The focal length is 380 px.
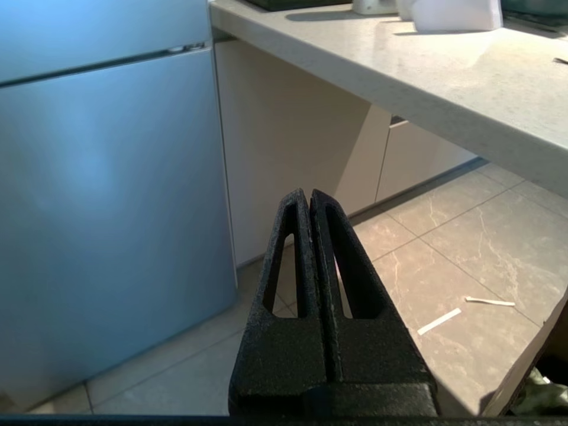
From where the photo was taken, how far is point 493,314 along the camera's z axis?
118.1 centimetres

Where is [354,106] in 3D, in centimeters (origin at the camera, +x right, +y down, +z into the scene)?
(20.1, -30.6, 110.9)

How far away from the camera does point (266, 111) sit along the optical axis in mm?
940

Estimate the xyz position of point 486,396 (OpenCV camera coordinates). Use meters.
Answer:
(0.520, 0.472, 0.995)

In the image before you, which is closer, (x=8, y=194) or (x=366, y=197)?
(x=8, y=194)

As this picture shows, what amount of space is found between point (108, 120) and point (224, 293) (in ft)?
2.00

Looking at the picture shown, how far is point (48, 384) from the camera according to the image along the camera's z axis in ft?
3.03

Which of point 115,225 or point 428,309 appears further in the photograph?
point 428,309

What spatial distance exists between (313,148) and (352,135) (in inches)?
5.83

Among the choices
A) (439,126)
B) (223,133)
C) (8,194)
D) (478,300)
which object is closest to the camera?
(439,126)

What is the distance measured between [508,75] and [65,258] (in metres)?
0.81

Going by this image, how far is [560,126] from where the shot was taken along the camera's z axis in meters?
0.35

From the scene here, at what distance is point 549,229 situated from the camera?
145.9 centimetres

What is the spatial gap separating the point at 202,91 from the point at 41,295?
1.752ft

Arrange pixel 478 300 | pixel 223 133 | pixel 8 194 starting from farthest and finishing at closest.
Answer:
pixel 478 300 → pixel 223 133 → pixel 8 194

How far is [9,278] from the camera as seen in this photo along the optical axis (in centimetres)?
72.1

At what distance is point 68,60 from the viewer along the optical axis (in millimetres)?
586

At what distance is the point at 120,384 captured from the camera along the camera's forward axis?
1.00 metres

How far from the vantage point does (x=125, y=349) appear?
100.7 cm

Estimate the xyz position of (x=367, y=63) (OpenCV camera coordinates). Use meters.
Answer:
(0.103, -0.186, 0.478)

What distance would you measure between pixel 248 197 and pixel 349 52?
0.61m

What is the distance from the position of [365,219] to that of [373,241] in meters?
0.12

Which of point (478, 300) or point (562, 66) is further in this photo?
point (478, 300)
